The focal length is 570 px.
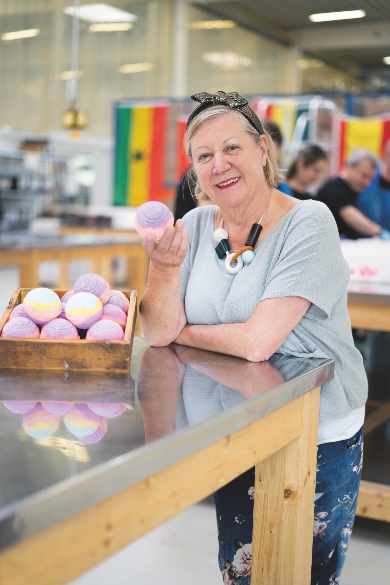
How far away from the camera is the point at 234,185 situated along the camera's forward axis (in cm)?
135

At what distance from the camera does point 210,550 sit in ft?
6.63

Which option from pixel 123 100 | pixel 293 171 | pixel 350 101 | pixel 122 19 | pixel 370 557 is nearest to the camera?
pixel 370 557

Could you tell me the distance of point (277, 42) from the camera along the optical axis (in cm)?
1220

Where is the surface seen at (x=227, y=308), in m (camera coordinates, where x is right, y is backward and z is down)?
(0.08, -1.34, 0.04)

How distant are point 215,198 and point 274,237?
0.62ft

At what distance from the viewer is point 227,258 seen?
1373mm

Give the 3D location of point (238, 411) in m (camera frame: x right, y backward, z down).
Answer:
(0.07, -0.89, 0.19)

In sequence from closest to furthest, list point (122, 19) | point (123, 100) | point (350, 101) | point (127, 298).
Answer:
point (127, 298)
point (350, 101)
point (123, 100)
point (122, 19)

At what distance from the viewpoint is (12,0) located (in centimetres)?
823

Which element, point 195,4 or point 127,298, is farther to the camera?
point 195,4

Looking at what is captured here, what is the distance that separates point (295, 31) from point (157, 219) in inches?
501

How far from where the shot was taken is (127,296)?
1.32 meters

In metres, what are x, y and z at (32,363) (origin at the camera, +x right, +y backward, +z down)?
(-0.31, -1.08, 0.13)

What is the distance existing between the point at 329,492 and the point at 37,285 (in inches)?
137

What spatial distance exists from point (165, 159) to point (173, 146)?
0.73ft

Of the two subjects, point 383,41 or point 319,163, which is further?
point 383,41

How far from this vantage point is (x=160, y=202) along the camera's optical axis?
44.7 inches

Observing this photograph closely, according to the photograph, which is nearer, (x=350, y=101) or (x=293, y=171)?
(x=293, y=171)

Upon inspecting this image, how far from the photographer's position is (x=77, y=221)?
6.98 m

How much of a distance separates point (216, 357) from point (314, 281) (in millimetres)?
275

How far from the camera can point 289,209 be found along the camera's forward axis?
4.49ft

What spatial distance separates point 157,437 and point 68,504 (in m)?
0.18
